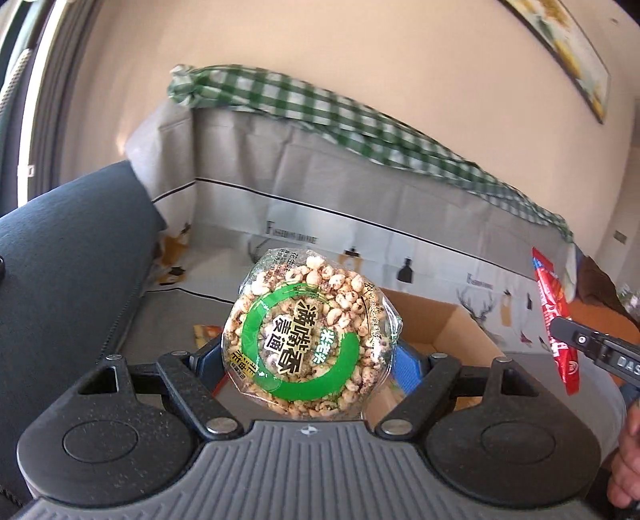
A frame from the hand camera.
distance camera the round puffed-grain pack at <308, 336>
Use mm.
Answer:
114 mm
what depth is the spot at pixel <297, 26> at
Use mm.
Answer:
644 mm
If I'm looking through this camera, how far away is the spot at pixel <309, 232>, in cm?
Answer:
69.4 cm
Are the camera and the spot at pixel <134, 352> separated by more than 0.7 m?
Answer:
no
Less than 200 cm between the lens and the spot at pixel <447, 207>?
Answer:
yes
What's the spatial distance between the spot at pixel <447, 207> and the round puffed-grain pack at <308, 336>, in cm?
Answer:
80.3 cm
